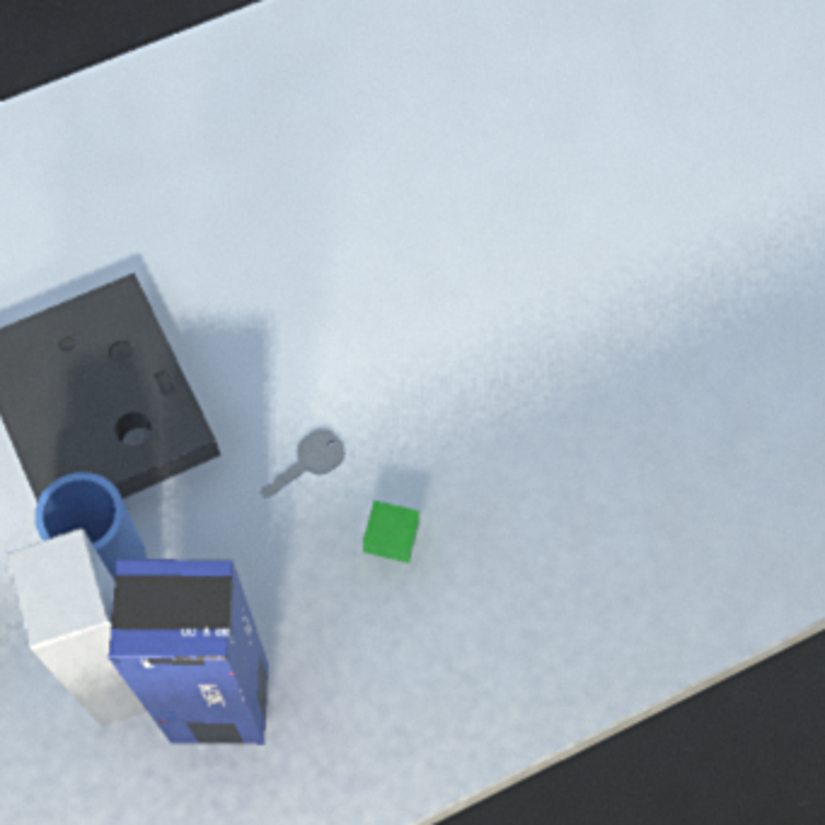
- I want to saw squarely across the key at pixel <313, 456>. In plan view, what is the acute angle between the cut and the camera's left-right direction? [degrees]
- 51 deg.
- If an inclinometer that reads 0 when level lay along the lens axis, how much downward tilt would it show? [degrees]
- 64 deg.
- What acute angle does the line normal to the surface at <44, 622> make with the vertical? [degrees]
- 0 deg.
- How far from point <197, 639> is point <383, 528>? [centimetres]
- 20.5 cm.
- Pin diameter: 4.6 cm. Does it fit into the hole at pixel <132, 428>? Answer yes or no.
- No.
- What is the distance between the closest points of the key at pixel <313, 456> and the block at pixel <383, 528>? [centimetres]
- 3.7 cm.
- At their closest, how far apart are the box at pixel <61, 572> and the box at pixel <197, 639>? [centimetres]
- 0.5 cm.
